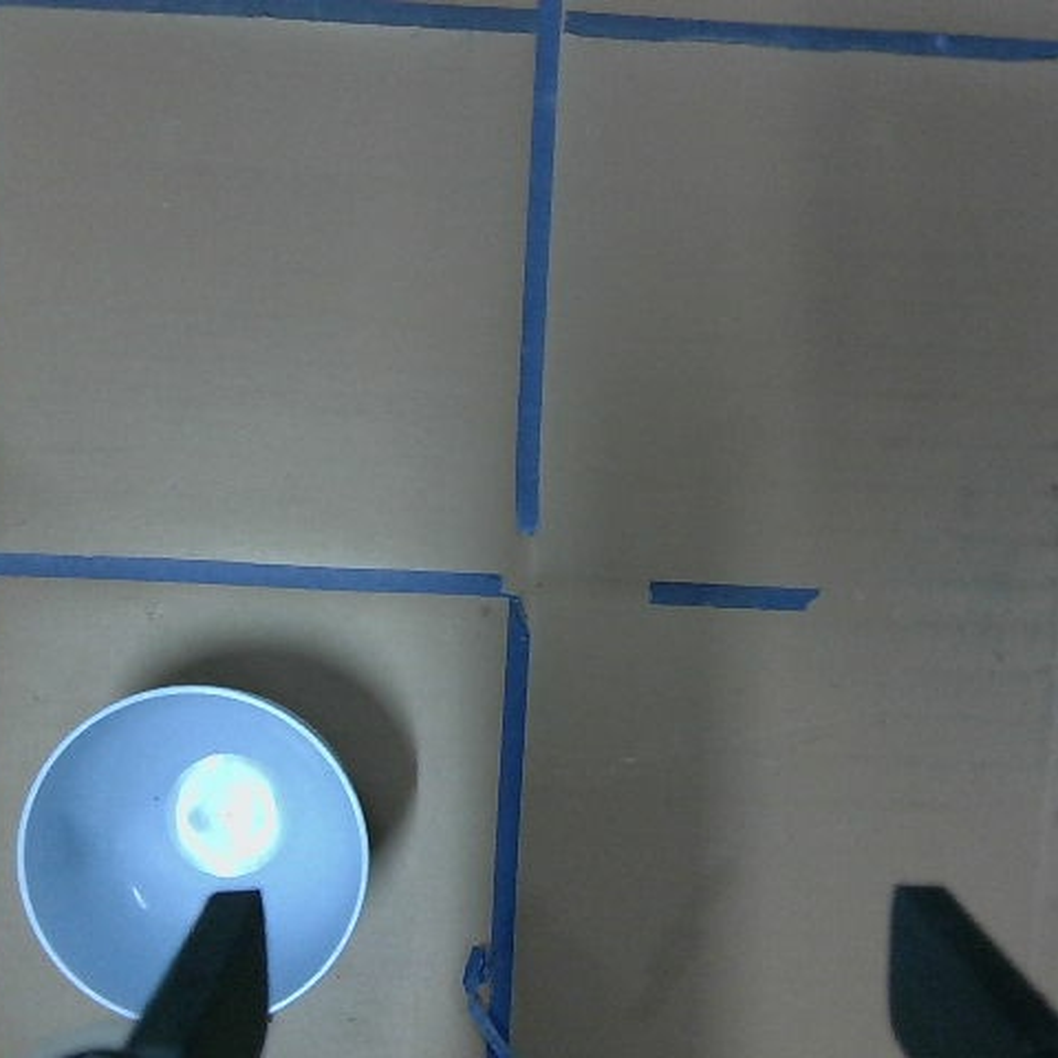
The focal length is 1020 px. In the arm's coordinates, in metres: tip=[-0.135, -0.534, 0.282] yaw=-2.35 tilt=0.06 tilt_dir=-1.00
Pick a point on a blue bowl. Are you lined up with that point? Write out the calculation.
Blue bowl: pixel (186, 794)
Going straight down, the gripper lands at: (525, 630)
Offset right in the picture ≈ -0.150 m
Offset up in the picture ≈ -0.070 m
Picture right, in the arm's axes = (cos(yaw), sin(yaw)) = (cos(-2.35), sin(-2.35)) = (-0.703, -0.711)
Picture up, in the arm's axes = (-sin(yaw), cos(yaw)) = (0.711, -0.703)
Move = offset right × picture right + offset up × picture up = -0.150 × (-0.703, -0.711) + (-0.070) × (0.711, -0.703) = (0.056, 0.156) m
Target = tip + move = (-0.135, -0.534) + (0.056, 0.156) = (-0.079, -0.378) m
Length of the move = √(0.056² + 0.156²) = 0.166 m
Lined up (within 0.02 m)? 0.166 ≥ 0.02, so no
